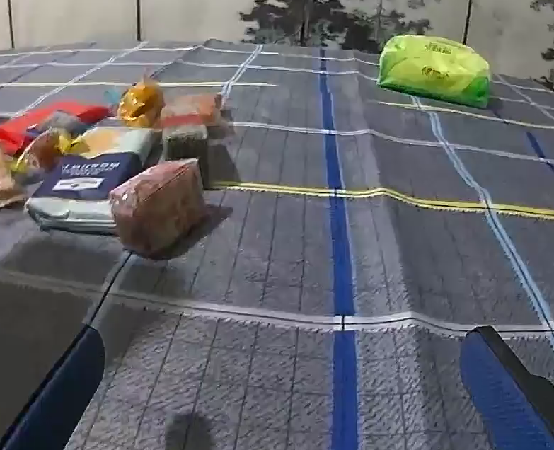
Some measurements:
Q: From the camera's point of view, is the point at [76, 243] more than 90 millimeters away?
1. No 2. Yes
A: 2.
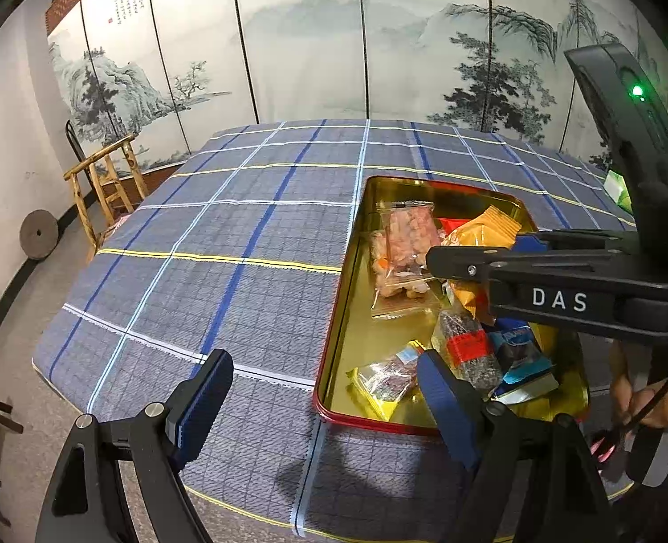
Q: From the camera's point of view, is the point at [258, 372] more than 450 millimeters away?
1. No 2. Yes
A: 1.
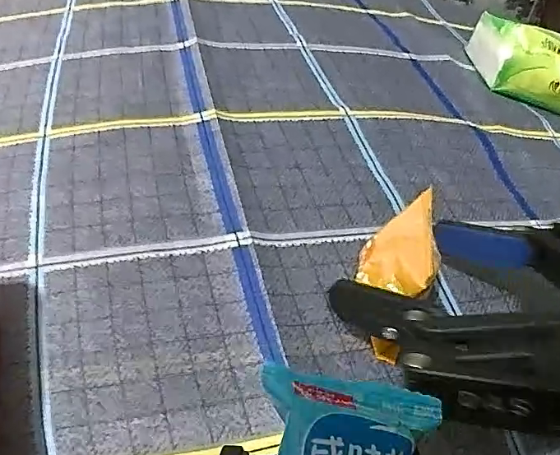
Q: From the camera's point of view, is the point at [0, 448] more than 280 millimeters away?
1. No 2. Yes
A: 1.
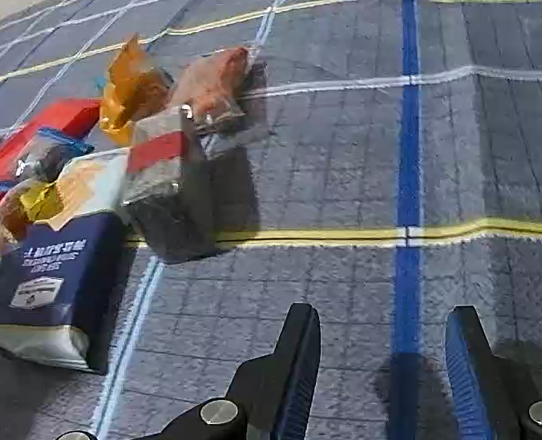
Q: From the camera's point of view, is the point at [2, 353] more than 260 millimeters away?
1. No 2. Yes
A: 1.
